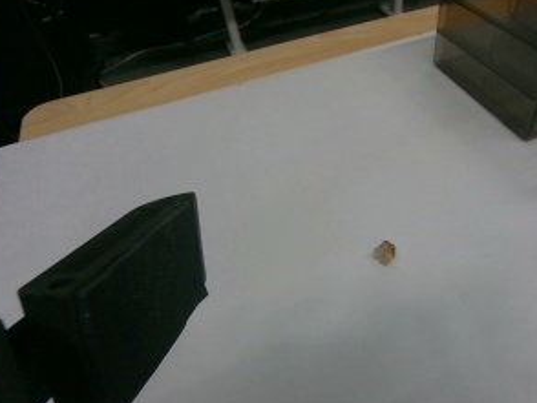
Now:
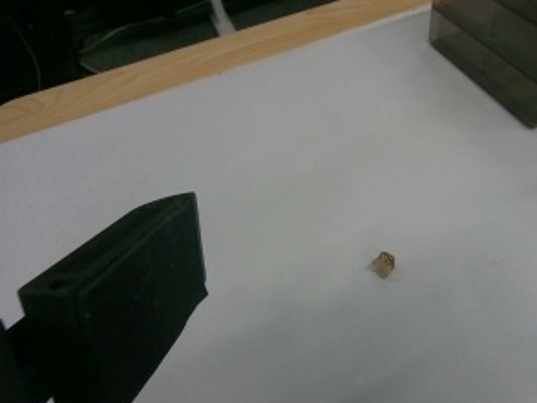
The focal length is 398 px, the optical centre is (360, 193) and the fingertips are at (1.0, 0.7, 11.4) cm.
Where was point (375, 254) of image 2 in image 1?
[376, 244]
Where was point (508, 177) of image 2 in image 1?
[503, 183]
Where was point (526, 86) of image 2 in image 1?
[522, 102]
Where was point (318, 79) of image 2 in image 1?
[329, 92]
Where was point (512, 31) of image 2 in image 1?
[509, 53]
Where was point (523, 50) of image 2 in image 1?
[518, 68]
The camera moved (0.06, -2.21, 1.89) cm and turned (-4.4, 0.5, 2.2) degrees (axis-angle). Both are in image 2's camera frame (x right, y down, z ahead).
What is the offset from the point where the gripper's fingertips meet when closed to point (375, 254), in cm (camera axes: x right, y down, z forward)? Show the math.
In image 1: (376, 244)
Lens distortion: small
Corrected for the turn = (376, 244) rotated by (4.4, -0.5, -2.2) degrees = (374, 213)
Disparity in y = 213 − 254 = -41 px
Pixels from centre = 213 − 193 = 20 px
Depth = (focal length × move down − pixels from centre × move ahead) ÷ disparity = (398 × (-2.21) − 20 × 1.89) ÷ (-41) = (-879.58 − 37.8) ÷ (-41) = -917.38 ÷ (-41) = 22.4 cm
Right of the camera = (x − centre x) × depth ÷ focal length = (375 − 360) × 22.4 ÷ 398 = 0.8 cm
Down from the camera = (y − centre y) × depth ÷ focal length = (254 − 193) × 22.4 ÷ 398 = 3.4 cm
Offset = (right, down, depth) − fingertips = (0.8, 3.4, 22.4) − (1.0, 0.7, 11.4) = (-0.2, 2.7, 11.0) cm
Is that point where the fingertips would close? no
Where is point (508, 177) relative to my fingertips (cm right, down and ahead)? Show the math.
In image 1: (503, 183)
Lens distortion: small
Corrected for the turn = (503, 183) rotated by (4.4, -0.5, -2.2) degrees = (499, 147)
Disparity in y = 147 − 177 = -30 px
Pixels from centre = 147 − 193 = -46 px
Depth = (focal length × move down − pixels from centre × move ahead) ÷ disparity = (398 × (-2.21) − (-46) × 1.89) ÷ (-30) = (-879.58 − (-86.94)) ÷ (-30) = -792.64 ÷ (-30) = 26.4 cm
Right of the camera = (x − centre x) × depth ÷ focal length = (508 − 360) × 26.4 ÷ 398 = 9.8 cm
Down from the camera = (y − centre y) × depth ÷ focal length = (177 − 193) × 26.4 ÷ 398 = -1.1 cm
Offset = (right, down, depth) − fingertips = (9.8, -1.1, 26.4) − (1.0, 0.7, 11.4) = (8.8, -1.8, 15.0) cm
Is that point where the fingertips would close? no
